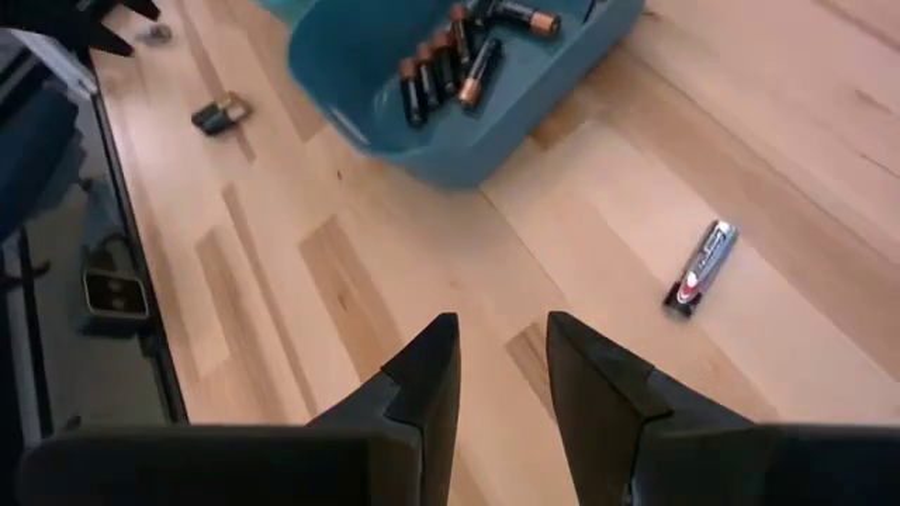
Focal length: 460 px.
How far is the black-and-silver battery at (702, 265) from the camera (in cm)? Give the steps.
Actual size ≈ 5.0 cm
Opposite edges: (674, 312), (728, 224)
Apparent size = √((728 − 674)² + (312 − 224)²) = 103 px
Distance from the camera = focal length × actual size / apparent size = 460 × 5.0 / 103 = 22.3 cm
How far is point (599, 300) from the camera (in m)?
0.24
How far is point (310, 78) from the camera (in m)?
0.28
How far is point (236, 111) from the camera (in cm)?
39.7
